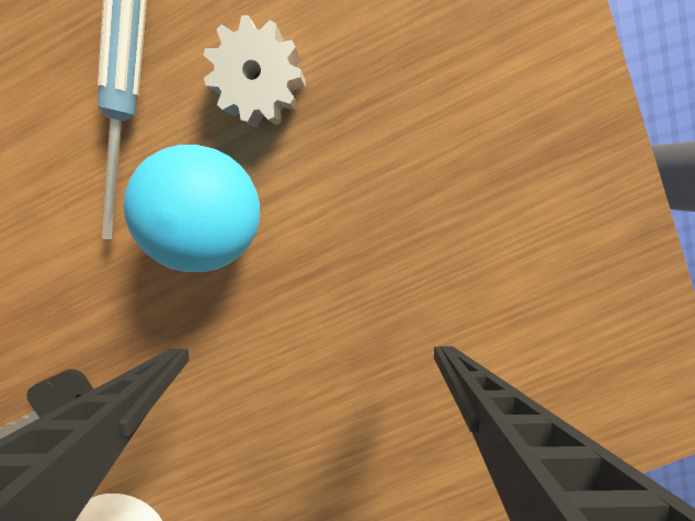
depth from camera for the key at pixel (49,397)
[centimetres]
Roughly 16.5 cm from the viewpoint.

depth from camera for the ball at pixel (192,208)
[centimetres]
Roughly 10.9 cm from the viewpoint.

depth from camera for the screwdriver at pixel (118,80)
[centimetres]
Roughly 13.0 cm from the viewpoint.

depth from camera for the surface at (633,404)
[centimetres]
Roughly 16.8 cm from the viewpoint.

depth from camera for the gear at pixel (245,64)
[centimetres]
Roughly 12.7 cm from the viewpoint.

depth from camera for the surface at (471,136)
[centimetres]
Roughly 14.5 cm from the viewpoint.

